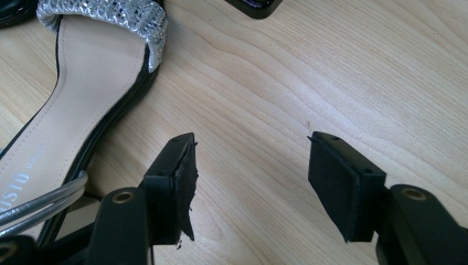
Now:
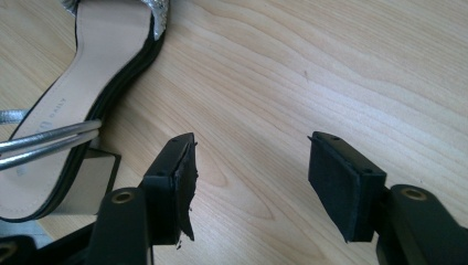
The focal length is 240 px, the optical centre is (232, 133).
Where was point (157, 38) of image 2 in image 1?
[151, 70]
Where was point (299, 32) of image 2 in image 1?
[304, 78]
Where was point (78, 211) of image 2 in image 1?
out of view
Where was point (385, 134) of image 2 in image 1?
hidden
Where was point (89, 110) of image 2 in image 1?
[74, 161]
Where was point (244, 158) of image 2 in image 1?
[240, 210]
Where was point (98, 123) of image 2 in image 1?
[84, 178]
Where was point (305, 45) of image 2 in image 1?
[309, 93]
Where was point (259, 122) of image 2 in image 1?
[258, 172]
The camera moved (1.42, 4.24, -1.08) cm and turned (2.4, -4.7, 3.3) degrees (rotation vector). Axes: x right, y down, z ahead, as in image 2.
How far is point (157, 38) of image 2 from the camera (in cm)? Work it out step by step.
In image 1: (151, 70)
Lens distortion: small
Without the rotation = (151, 70) rotated by (-2.4, 4.7, -3.3) degrees = (170, 86)
Disparity in y = 86 - 38 = 48 px
Pixels from centre = 86 - 133 = -47 px
Depth = (focal length * move down - pixels from centre * move ahead) / disparity = (240 * 4.24 - (-47) * (-1.08)) / 48 = (1017.6 - 50.76) / 48 = 966.84 / 48 = 20.1 cm
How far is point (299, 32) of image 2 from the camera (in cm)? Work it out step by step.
In image 1: (304, 78)
Lens distortion: small
Without the rotation = (304, 78) rotated by (-2.4, 4.7, -3.3) degrees = (322, 82)
Disparity in y = 82 - 32 = 50 px
Pixels from centre = 82 - 133 = -51 px
Depth = (focal length * move down - pixels from centre * move ahead) / disparity = (240 * 4.24 - (-51) * (-1.08)) / 50 = (1017.6 - 55.08) / 50 = 962.52 / 50 = 19.3 cm
